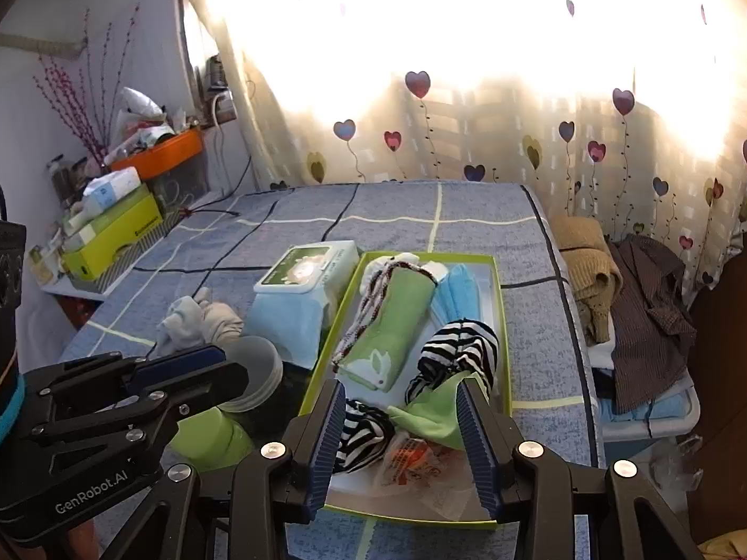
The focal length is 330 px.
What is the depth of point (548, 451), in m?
0.074
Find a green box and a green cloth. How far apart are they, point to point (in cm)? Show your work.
Green box: at (142, 217), depth ≈ 62.0 cm
Green cloth: at (374, 363), depth ≈ 26.2 cm
Difference in the image plane ≈ 69.0 cm
Depth difference = 62.0 - 26.2 = 35.8 cm
Total distance = √(difference in the image plane² + depth difference²) = √(69.0² + 35.8²) = 77.7 cm
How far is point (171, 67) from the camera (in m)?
0.574
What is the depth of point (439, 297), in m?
0.297
